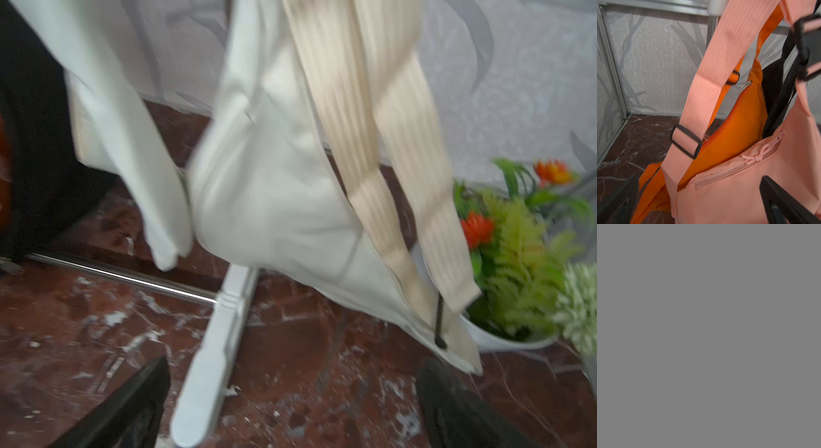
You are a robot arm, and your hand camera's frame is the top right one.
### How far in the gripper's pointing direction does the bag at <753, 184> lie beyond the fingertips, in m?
0.083 metres

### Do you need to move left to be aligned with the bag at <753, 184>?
No

